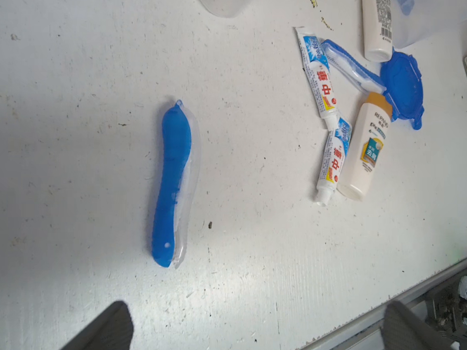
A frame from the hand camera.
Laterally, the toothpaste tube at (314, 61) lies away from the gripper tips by 74 millimetres right.
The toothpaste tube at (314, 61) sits 289 millimetres from the camera.
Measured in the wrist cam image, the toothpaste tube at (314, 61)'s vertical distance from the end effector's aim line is 37 millimetres up.
